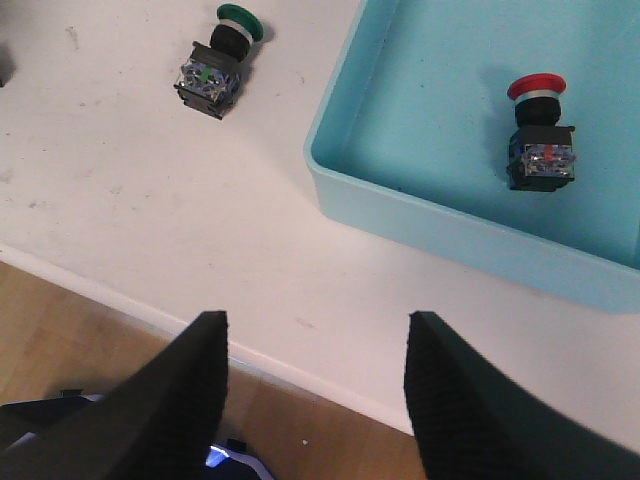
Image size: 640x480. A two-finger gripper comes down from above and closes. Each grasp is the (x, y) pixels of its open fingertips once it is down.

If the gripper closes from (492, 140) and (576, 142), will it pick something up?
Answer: Yes

